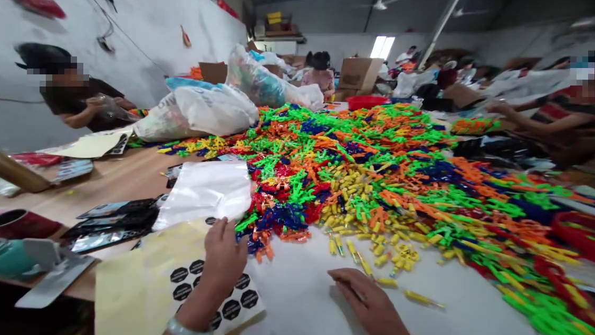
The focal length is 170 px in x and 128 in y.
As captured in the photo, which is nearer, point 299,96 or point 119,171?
point 119,171

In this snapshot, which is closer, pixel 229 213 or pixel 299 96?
pixel 229 213

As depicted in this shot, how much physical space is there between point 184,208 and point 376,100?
2.073 m

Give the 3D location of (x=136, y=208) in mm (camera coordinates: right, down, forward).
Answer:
(-482, 162, 444)

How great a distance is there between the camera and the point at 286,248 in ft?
1.320

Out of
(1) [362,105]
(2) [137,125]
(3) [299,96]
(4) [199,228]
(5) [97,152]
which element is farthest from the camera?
(1) [362,105]

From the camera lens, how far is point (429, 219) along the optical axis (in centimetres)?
49.6

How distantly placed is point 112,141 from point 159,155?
0.277 meters

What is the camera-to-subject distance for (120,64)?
1.832 meters

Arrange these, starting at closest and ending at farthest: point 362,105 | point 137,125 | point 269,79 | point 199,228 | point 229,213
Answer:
1. point 199,228
2. point 229,213
3. point 137,125
4. point 269,79
5. point 362,105

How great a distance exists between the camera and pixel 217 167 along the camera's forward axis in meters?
0.625

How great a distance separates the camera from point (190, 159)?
0.769 m

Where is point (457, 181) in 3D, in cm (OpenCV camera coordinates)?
(51.1, 6.2, 59.5)

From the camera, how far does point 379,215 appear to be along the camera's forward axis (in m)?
0.473

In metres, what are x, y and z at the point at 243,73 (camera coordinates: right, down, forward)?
(-0.404, -0.906, 1.225)

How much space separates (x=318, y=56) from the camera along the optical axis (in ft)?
6.079

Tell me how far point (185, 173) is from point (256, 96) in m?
1.078

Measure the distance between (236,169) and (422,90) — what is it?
149.32 inches

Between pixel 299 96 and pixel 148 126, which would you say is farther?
pixel 299 96

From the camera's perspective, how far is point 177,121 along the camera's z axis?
85.4cm

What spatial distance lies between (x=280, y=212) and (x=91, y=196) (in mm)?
692

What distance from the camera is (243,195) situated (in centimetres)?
50.8

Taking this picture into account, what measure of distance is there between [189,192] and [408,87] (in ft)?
15.111
